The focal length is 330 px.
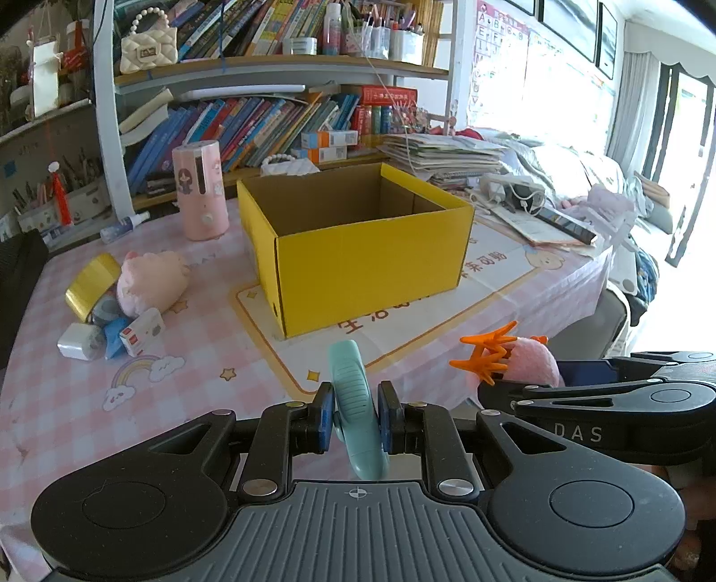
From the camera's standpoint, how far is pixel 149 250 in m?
0.500

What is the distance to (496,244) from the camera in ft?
1.861

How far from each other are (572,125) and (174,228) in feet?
8.554

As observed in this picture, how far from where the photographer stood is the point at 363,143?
90.5cm

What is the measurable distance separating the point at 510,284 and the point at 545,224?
0.309m

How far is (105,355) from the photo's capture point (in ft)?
0.946

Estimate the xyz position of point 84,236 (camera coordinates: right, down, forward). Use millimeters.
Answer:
(-635, -169, 562)

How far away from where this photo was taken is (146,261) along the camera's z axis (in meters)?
0.328

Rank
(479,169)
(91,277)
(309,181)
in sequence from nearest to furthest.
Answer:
1. (91,277)
2. (309,181)
3. (479,169)

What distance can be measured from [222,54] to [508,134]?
154.9 centimetres

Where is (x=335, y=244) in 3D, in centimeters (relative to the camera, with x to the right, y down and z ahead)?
(-2.3, -6.1, 30.8)

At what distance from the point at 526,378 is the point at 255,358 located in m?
0.253

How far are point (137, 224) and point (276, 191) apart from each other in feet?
1.190

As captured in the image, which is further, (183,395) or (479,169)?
(479,169)

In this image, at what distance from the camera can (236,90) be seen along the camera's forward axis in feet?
1.994

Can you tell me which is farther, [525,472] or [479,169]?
[479,169]

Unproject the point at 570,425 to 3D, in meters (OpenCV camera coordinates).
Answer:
(0.085, 0.047, 0.110)

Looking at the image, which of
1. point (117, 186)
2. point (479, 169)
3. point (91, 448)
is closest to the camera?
point (91, 448)

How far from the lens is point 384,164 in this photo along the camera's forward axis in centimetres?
50.8

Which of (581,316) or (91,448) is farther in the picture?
(581,316)

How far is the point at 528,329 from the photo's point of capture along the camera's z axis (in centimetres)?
48.8

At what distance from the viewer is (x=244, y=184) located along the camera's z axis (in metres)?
0.426

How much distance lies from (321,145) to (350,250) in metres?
0.598
